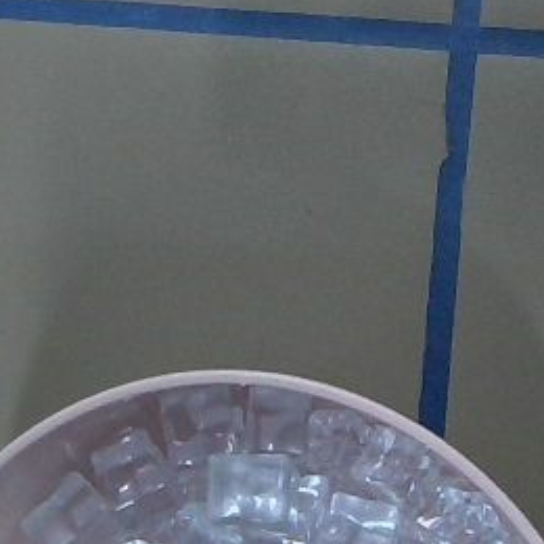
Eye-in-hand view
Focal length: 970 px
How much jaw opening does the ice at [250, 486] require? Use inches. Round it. Somewhere near 1 inch.
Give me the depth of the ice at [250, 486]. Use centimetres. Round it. About 29 centimetres from the camera.
